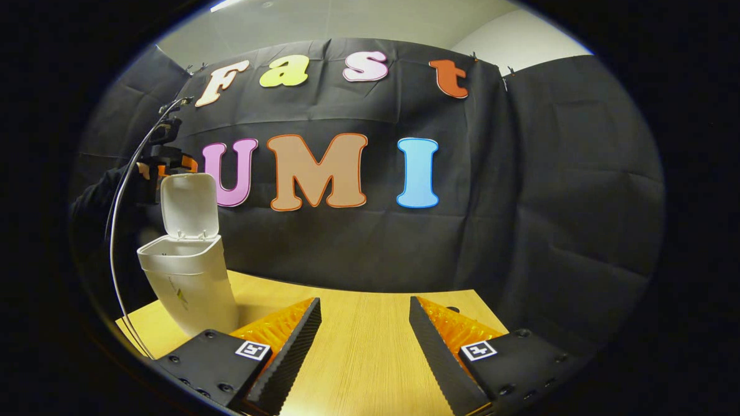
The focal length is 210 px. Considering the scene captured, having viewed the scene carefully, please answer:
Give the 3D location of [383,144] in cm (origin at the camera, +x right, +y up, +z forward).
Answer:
(5.2, 26.6, 72.7)

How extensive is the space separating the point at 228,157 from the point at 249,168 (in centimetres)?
13.0

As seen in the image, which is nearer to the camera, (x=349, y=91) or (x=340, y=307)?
(x=340, y=307)

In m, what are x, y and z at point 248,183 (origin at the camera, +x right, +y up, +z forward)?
(-0.476, 0.120, 0.713)

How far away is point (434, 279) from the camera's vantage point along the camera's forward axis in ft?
2.478

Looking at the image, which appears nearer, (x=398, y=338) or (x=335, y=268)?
(x=398, y=338)

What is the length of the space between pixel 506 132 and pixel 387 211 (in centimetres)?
69.7

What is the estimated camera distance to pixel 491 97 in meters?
0.729

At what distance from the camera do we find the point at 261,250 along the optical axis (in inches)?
29.12

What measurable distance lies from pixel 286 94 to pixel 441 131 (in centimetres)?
66.5

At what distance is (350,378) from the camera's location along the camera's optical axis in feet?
0.892

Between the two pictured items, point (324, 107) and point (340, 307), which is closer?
point (340, 307)

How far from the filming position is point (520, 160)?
74.0cm

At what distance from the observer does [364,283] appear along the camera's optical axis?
75.7cm

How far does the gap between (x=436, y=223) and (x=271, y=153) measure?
2.283ft

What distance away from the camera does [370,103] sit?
2.350 feet

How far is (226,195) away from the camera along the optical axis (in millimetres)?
704
